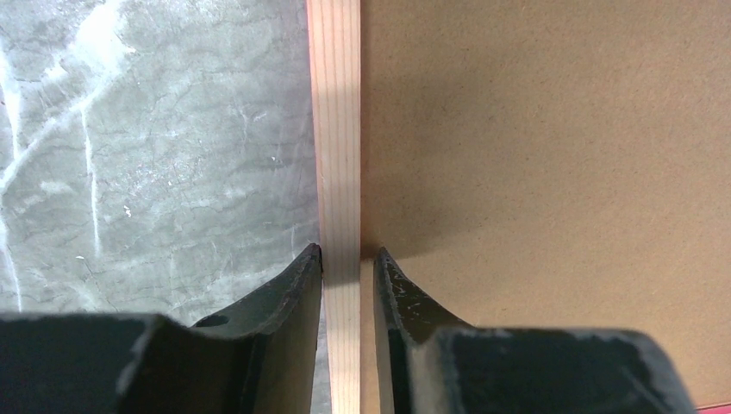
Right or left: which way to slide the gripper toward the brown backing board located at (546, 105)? right
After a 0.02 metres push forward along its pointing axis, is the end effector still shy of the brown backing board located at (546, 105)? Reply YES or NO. YES
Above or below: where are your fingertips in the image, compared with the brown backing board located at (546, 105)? below
